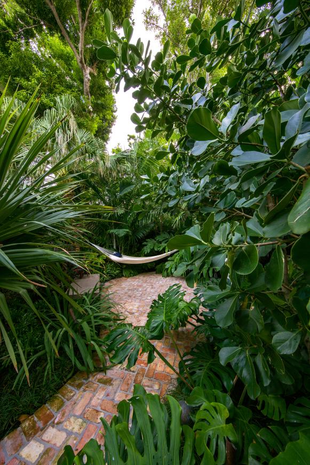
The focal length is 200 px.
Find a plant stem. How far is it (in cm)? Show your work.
Position in the image: (180, 356)
Edges: (168, 328), (193, 385)
Size in pixels = sqrt((193 - 168)^2 + (385 - 328)^2) = 62 px
True size ≈ 44.2 cm
Depth = focal length * true size / size in pixels = 200 * 44.2 / 62 = 142.6 cm
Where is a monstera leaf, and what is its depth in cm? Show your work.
Position in the image: (170, 311)
Edges: (148, 330), (194, 297)
Size in pixels = sqrt((194 - 148)^2 + (330 - 297)^2) = 57 px
True size ≈ 49.0 cm
Depth = focal length * true size / size in pixels = 200 * 49.0 / 57 = 171.9 cm
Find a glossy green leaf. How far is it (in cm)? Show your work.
Position in the image: (272, 129)
Edges: (272, 107), (272, 153)
Size in pixels = 153 - 107 = 46 px
True size ≈ 14.0 cm
Depth = focal length * true size / size in pixels = 200 * 14.0 / 46 = 60.9 cm
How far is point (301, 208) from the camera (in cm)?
54.0
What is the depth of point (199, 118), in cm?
66.8
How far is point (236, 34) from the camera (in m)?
1.02
